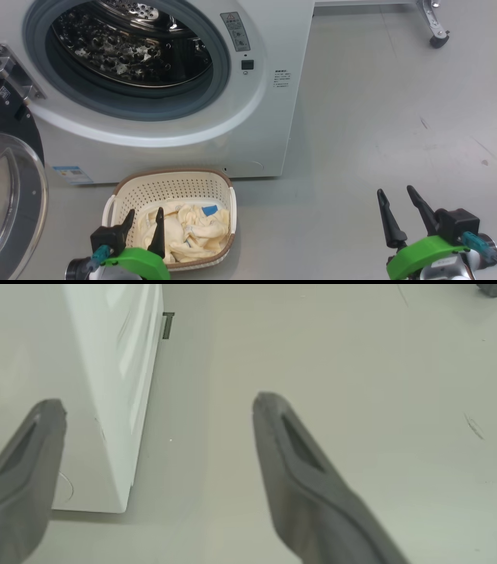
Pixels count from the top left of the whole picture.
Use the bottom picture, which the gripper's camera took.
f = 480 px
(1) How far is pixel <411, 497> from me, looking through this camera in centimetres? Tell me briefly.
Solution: From the viewpoint of this photo, pixel <411, 497> is 65.2 centimeters away.
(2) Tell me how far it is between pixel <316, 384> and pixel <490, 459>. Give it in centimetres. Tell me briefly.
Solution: The estimated distance from pixel <490, 459> to pixel <316, 384> is 24.2 centimeters.
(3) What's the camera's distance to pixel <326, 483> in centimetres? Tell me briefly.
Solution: The z-distance from the camera to pixel <326, 483> is 9.1 centimeters.
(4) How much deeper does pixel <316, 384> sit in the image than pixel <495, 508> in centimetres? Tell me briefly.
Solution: Depth-wise, pixel <316, 384> exceeds pixel <495, 508> by 12.8 centimeters.
